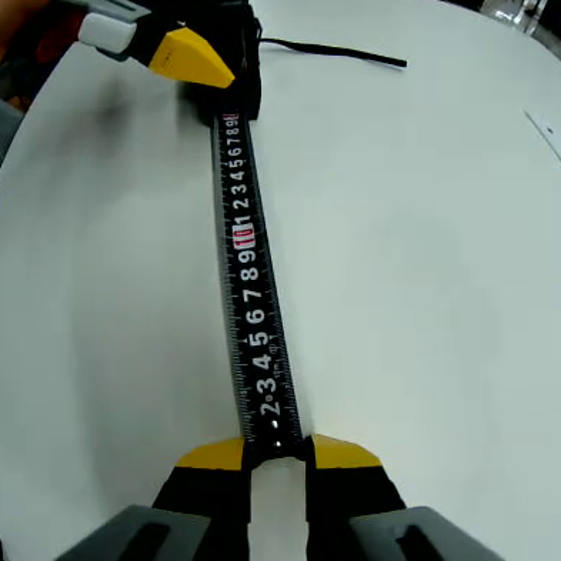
Input: The tape measure @ 263,377 — how wide is it in reality, in centimetres? Roughly is fine. Just the number.
Output: 2
Input: If I'm looking through this camera, how far away is the tape measure @ 263,377, in centimetres? Roughly is fine. Just the number.
Output: 12
